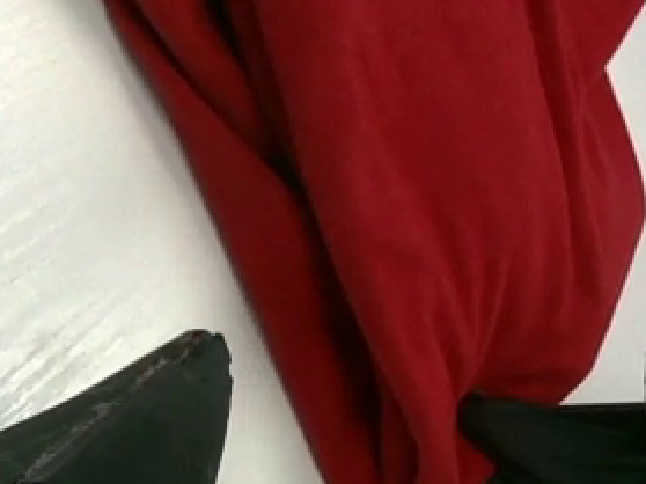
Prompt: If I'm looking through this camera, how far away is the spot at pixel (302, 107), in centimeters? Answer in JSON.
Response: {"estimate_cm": 20.9}

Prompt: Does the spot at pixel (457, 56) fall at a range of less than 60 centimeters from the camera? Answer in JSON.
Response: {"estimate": true}

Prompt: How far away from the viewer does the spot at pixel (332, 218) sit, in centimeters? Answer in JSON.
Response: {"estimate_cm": 21.6}

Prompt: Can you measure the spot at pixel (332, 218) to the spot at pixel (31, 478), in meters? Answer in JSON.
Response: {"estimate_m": 0.130}

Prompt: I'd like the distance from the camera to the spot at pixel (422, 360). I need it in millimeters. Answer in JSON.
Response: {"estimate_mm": 232}

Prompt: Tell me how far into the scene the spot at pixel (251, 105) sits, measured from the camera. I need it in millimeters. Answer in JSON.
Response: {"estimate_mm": 213}

